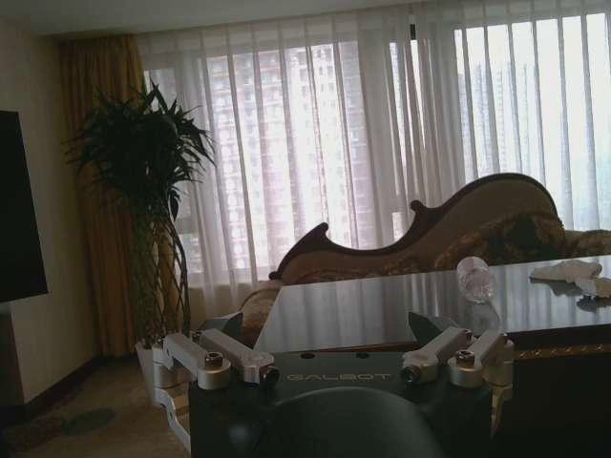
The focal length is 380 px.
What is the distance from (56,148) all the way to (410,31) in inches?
100.82

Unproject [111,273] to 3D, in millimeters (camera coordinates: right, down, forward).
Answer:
(-1371, 283, 2627)

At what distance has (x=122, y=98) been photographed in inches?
100.09

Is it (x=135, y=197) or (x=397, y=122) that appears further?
(x=397, y=122)

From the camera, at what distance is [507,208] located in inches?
81.96

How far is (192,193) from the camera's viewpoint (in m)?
2.789

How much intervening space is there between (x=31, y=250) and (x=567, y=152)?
3452mm

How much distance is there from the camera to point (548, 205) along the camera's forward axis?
6.843ft

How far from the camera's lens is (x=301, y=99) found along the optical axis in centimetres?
269.5

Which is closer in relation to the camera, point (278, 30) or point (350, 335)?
point (350, 335)

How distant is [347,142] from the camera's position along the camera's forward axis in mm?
2711

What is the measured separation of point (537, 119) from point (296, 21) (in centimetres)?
187.2

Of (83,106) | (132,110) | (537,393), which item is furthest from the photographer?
(83,106)

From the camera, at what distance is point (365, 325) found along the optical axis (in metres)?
0.599

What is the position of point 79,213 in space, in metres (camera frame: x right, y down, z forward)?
(-1.600, -0.140, 2.635)

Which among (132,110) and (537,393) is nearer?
(537,393)

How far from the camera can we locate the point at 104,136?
1873mm

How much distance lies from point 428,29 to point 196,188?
79.90 inches

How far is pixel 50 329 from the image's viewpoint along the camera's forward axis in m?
2.265

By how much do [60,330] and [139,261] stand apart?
2.790 feet

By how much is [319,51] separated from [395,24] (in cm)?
57.7

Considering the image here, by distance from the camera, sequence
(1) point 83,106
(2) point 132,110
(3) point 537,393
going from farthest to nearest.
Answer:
(1) point 83,106 > (2) point 132,110 > (3) point 537,393

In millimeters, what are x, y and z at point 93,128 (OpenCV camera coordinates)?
(-1068, -525, 1869)
